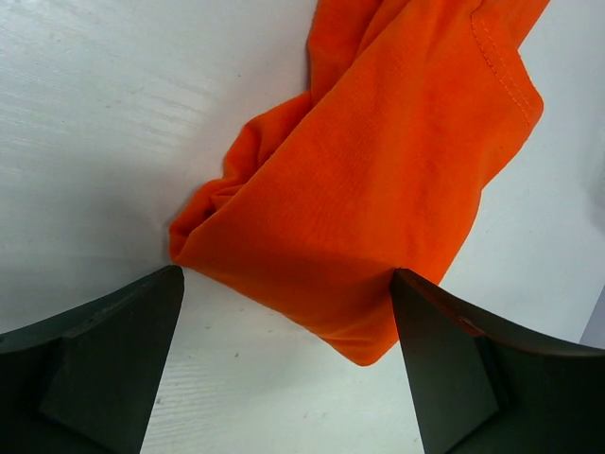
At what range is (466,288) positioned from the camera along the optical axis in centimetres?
29.3

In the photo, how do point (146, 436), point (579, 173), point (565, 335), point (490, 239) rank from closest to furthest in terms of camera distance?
point (146, 436) < point (490, 239) < point (579, 173) < point (565, 335)

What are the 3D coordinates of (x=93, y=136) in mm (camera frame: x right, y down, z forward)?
(-67, -31, 119)

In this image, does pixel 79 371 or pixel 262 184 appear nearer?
pixel 79 371

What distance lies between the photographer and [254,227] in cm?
12.1

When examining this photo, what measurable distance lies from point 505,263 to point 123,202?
1.021 feet

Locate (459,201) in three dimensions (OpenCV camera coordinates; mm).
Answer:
(68, -13, 155)

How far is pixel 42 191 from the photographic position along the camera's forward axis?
0.115 metres

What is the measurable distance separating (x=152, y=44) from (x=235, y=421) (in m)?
0.177

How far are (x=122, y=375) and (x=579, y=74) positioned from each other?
0.379 metres

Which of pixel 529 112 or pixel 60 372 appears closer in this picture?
pixel 60 372

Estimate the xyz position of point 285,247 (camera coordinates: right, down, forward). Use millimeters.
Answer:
(-4, 5, 124)

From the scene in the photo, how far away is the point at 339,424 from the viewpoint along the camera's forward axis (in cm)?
24.9

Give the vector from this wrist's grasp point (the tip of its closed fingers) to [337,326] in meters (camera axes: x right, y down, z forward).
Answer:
(0.021, 0.021, 0.001)

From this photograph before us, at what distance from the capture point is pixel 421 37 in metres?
0.131

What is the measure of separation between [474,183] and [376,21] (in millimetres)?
78

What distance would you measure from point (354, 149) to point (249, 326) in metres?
0.100

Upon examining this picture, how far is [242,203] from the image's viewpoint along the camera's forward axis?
119mm

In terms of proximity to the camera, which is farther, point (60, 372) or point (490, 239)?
point (490, 239)

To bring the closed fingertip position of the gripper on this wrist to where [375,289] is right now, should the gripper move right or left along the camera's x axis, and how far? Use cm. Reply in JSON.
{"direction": "right", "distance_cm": 3.6}

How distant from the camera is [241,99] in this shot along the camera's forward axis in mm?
143

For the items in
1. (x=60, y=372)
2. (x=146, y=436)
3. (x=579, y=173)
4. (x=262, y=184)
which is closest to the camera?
(x=60, y=372)

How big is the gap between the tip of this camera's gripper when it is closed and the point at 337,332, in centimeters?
3.3

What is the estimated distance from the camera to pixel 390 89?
0.423 ft

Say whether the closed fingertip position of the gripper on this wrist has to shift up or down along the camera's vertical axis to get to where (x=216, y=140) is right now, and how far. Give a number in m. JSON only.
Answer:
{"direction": "up", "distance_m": 0.053}

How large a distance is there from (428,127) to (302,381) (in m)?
0.153

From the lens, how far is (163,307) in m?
0.130
